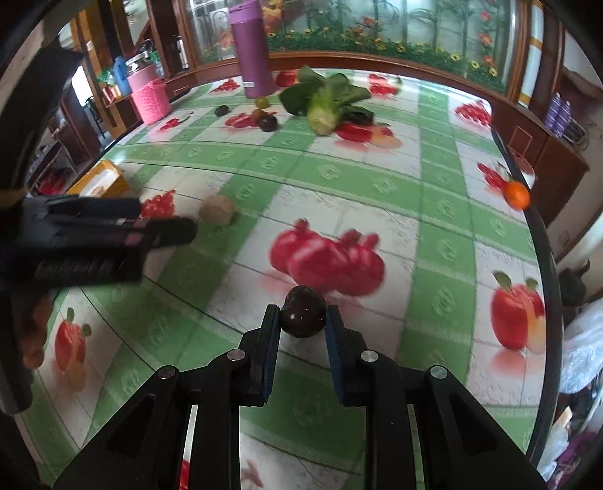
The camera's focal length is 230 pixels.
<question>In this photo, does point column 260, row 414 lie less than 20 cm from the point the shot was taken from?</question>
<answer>Yes.</answer>
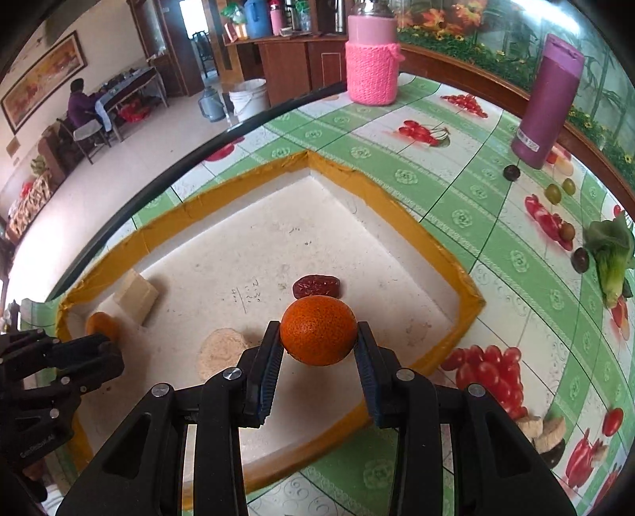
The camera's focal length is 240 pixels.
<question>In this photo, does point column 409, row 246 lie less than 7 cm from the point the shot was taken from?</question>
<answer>No.</answer>
